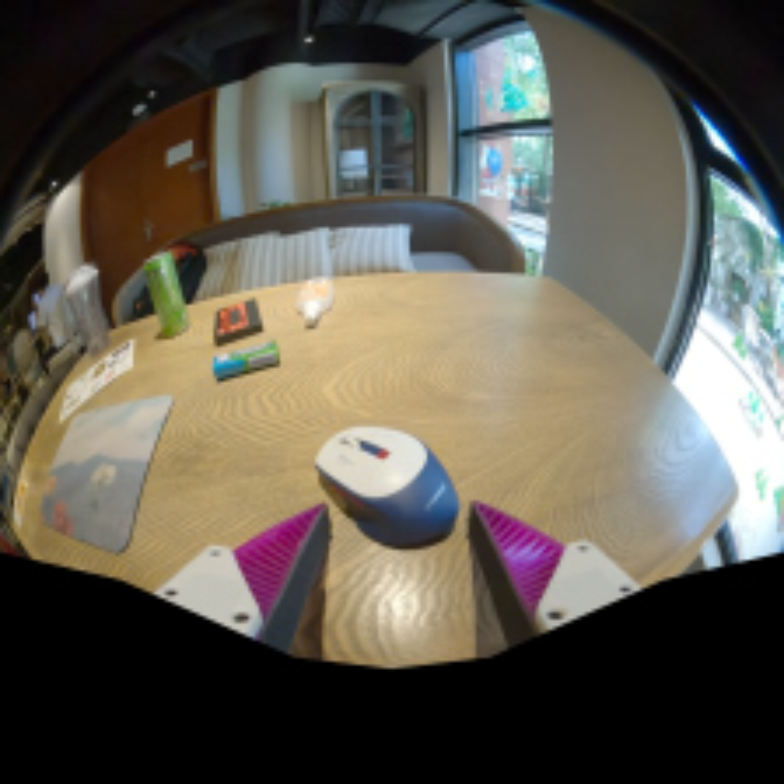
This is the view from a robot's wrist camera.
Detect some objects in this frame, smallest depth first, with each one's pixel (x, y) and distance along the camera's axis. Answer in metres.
- white computer mouse: [386, 481]; 0.181 m
- blue green small box: [225, 365]; 0.320 m
- green can: [159, 271]; 0.358 m
- black red box: [232, 323]; 0.411 m
- striped cushion: [271, 260]; 1.121 m
- striped cushion: [376, 250]; 1.138 m
- black bag: [190, 264]; 1.182 m
- striped cushion: [222, 260]; 1.213 m
- brown sofa: [446, 232]; 1.320 m

